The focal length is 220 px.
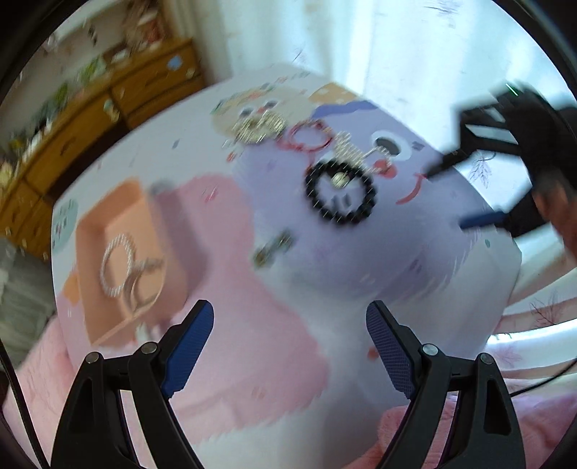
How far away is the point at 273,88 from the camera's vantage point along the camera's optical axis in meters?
0.359

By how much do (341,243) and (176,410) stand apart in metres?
0.261

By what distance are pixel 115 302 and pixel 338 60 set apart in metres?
0.542

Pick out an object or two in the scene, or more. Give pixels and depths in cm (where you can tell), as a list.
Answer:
- wooden dresser [83, 133]
- black bead bracelet [341, 194]
- small brooch [272, 248]: 23.3 cm
- silver chain [351, 149]
- red cord bracelet [308, 139]
- orange tray [144, 216]: 25.4 cm

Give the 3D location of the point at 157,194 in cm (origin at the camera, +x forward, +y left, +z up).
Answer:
(26.9, 18.4, 7.1)

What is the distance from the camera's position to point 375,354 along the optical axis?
18.8cm

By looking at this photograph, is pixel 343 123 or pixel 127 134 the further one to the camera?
pixel 127 134

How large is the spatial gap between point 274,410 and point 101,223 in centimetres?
33.3

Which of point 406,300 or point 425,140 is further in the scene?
point 425,140

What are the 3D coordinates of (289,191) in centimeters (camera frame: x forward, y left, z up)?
(26.0, -0.2, 6.4)

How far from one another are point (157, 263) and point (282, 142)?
231mm

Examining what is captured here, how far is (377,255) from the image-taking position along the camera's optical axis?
227mm

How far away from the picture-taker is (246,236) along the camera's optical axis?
0.785ft

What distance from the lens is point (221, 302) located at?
0.213 m

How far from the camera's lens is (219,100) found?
35.2 centimetres

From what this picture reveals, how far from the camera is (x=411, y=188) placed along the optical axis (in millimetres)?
260

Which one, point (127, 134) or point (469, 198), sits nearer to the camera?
point (469, 198)

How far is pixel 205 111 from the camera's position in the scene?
0.340m
